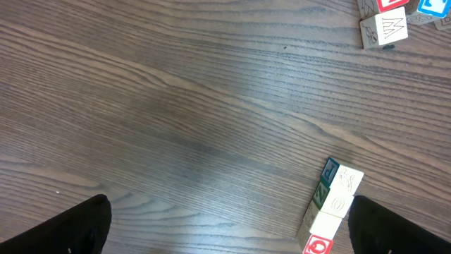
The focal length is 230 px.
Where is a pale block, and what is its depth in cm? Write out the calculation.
Location: (384, 27)
Edge pixels: (379, 13), (388, 43)
Size in pixels = √((388 - 379)² + (43 - 13)²) = 31 px
True size ≈ 3.1 cm
Distance from the camera = focal length × true size / size in pixels = 230 × 3.1 / 31 = 23.0 cm
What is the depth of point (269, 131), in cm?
28.0
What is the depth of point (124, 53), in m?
0.264
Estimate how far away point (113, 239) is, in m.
0.312
